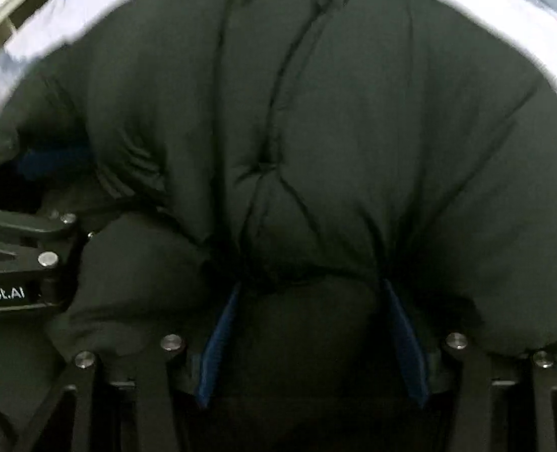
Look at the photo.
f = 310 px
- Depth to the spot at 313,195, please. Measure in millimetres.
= 97
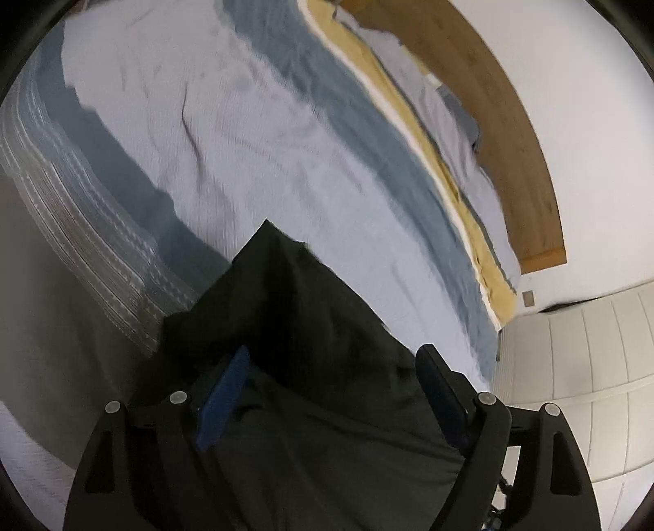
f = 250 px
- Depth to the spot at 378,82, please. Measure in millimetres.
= 617
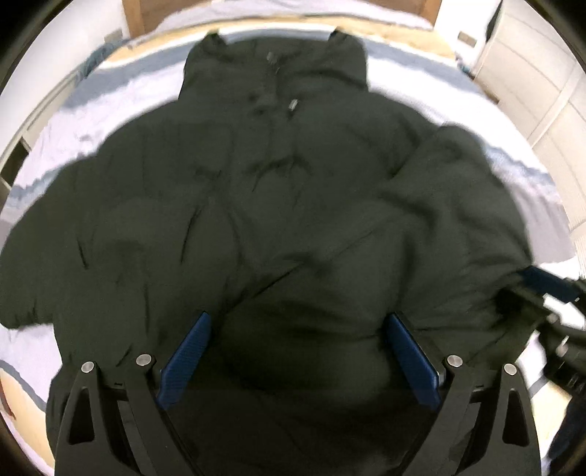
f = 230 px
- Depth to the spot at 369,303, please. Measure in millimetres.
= 98
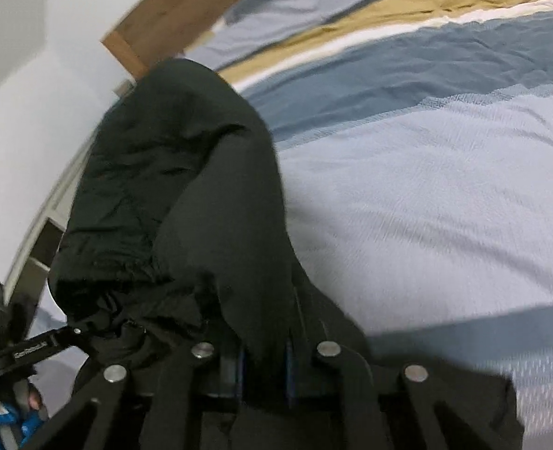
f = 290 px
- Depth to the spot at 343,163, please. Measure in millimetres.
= 366
